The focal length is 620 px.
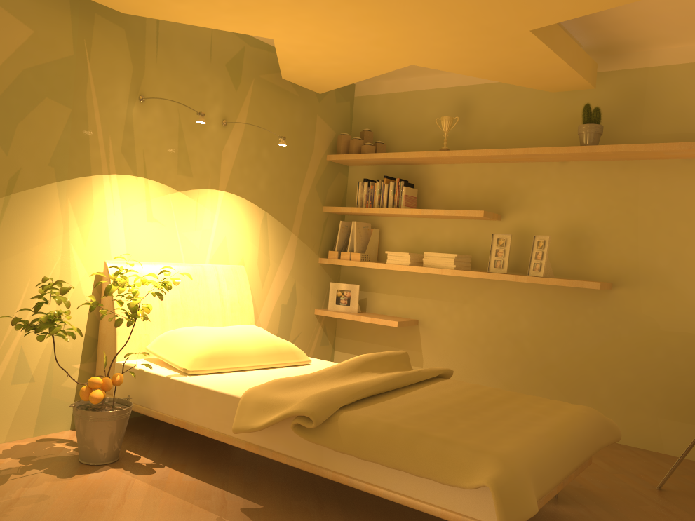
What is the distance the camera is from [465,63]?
352 cm

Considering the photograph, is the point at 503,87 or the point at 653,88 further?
the point at 503,87

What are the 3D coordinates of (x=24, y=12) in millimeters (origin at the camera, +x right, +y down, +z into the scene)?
(-1507, -1154, 2891)

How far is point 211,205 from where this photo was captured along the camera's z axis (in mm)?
3901

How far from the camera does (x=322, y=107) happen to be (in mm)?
4734

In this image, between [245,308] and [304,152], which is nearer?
[245,308]

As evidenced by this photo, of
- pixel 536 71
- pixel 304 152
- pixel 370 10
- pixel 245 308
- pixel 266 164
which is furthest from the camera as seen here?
pixel 304 152

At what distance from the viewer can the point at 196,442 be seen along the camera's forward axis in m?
3.19

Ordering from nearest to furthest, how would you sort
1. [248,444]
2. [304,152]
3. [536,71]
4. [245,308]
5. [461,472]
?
[461,472]
[248,444]
[536,71]
[245,308]
[304,152]

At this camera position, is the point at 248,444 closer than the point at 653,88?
Yes

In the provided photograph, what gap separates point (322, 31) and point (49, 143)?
4.82ft

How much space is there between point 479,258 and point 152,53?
2.49 m

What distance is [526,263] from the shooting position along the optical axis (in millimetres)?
4179

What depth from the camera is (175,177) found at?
12.0ft

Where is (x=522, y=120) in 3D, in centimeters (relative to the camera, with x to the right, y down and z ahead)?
(119, -95, 423)

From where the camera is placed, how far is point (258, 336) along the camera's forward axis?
3.41 m

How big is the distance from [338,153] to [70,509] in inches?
126

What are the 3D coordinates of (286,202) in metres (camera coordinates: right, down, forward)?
(-0.44, -0.42, 4.48)

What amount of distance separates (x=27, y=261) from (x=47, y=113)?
721 mm

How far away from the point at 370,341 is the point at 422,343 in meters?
0.46

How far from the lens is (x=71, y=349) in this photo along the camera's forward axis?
3205mm

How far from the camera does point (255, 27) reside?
320cm

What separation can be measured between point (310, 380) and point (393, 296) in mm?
2049
